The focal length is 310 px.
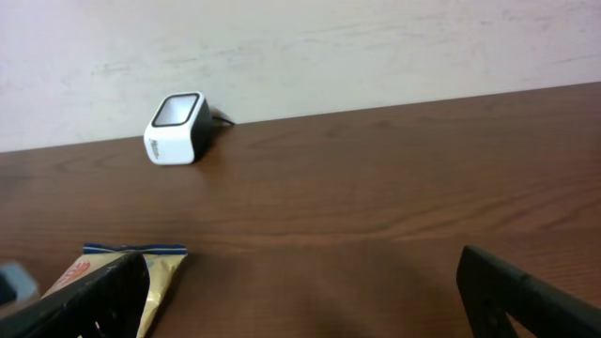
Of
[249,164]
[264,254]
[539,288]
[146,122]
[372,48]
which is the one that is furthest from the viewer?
[146,122]

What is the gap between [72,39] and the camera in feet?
1.80

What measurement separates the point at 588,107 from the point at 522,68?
117 mm

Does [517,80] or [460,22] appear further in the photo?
[517,80]

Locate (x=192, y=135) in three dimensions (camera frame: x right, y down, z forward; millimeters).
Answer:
(-167, -51, 485)

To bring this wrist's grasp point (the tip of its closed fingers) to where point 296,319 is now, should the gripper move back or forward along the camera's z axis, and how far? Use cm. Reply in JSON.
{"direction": "forward", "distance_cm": 15.6}

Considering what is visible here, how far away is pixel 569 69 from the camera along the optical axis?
533 millimetres

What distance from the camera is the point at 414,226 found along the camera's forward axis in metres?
0.32

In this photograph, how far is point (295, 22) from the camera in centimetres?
51.4

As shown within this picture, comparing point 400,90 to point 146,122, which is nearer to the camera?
point 400,90

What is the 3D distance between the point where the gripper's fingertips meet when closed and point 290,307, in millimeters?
188

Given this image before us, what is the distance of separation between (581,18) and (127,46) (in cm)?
77.4

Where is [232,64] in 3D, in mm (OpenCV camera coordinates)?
(-120, -189, 557)

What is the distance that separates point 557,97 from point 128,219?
2.330 ft

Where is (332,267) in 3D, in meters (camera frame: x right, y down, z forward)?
(0.034, 0.095, 0.291)

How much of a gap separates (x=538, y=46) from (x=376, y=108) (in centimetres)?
28.6

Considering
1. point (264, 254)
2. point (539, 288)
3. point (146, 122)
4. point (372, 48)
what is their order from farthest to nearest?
point (146, 122), point (372, 48), point (264, 254), point (539, 288)

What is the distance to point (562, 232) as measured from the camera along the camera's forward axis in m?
0.28

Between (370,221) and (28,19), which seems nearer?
(370,221)

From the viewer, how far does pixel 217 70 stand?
1.853 feet

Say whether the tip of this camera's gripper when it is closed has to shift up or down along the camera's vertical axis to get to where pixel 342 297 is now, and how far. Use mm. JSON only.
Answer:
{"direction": "down", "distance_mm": 77}

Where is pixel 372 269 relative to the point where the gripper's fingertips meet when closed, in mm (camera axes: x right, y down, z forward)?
(69, 60, 186)

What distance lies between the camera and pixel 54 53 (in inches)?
22.19

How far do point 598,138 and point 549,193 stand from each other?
15.9cm

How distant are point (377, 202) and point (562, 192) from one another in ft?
0.65

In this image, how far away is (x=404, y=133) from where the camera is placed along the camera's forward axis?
1.598 ft

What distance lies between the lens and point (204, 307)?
27.3cm
